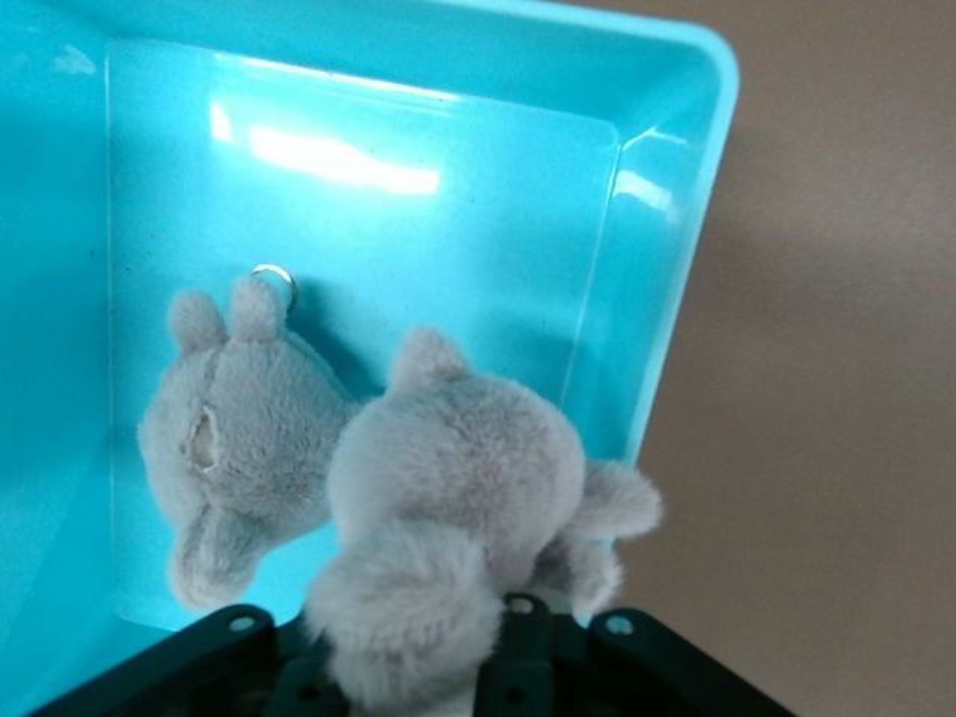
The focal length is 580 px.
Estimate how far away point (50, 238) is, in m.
0.23
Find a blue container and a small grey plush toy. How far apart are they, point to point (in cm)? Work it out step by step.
Blue container: pixel (486, 171), depth: about 24.6 cm
Small grey plush toy: pixel (247, 417), depth: about 22.1 cm
Gap in the image plane: about 13.8 cm
Depth gap = 24.6 - 22.1 = 2.5 cm
Straight-line distance = sqrt(gap in the image plane^2 + depth gap^2) = sqrt(13.8^2 + 2.5^2) = 14.0 cm
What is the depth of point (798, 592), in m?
0.29
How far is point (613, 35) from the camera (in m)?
0.14
